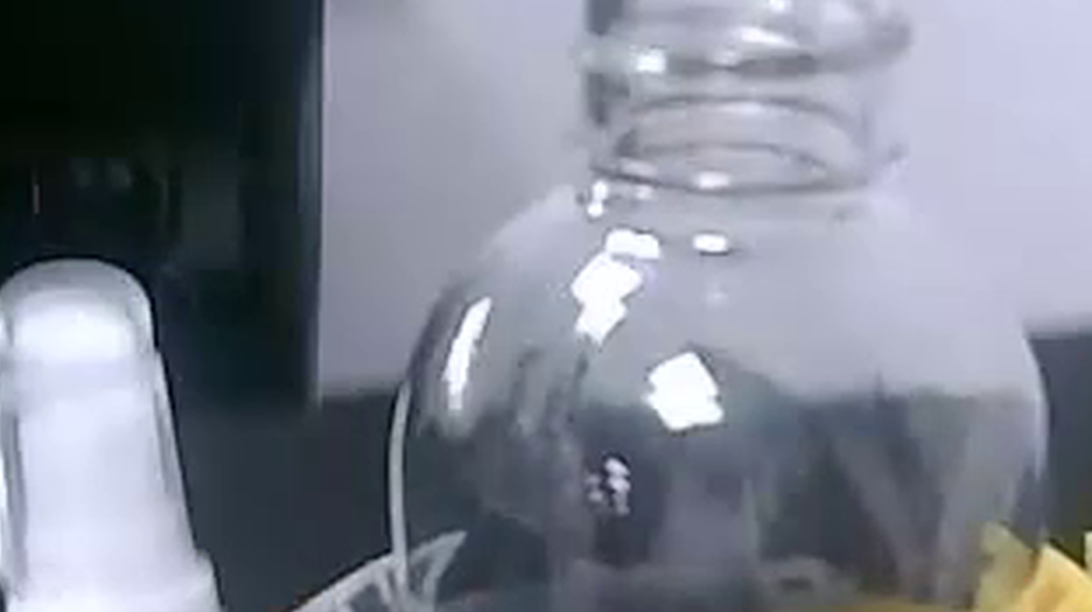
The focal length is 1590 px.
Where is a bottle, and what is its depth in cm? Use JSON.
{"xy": [722, 428], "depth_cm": 9.6}
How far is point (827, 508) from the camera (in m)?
0.10
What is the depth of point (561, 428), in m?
0.10
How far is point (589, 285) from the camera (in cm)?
9.9
